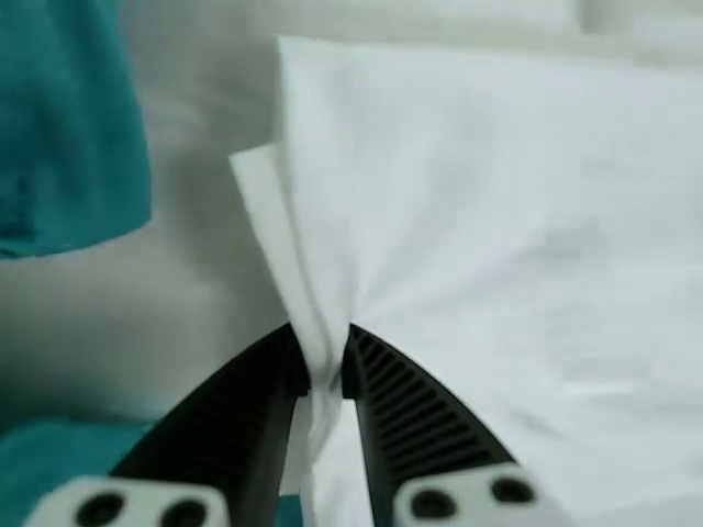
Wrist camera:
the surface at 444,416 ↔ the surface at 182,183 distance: 0.077 metres
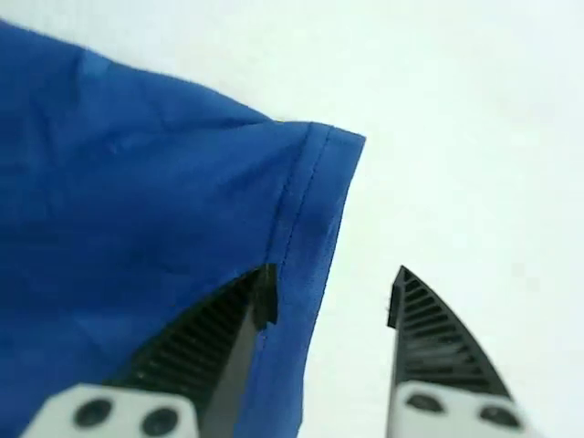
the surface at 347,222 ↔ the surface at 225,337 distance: 0.131 metres
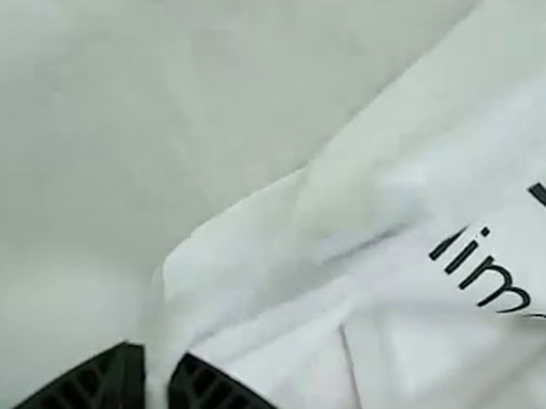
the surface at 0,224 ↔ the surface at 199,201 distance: 0.063 metres
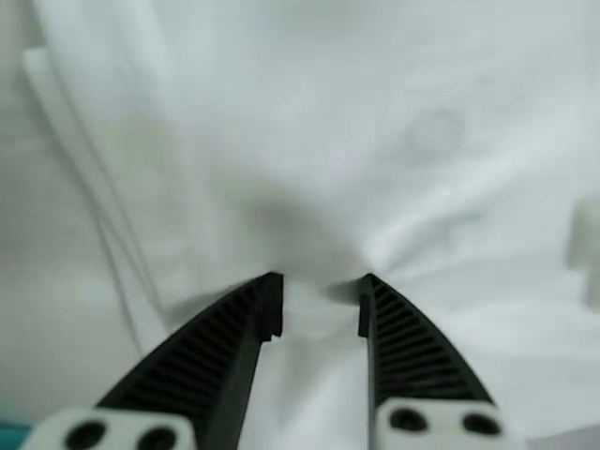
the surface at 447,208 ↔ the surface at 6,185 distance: 0.130 metres
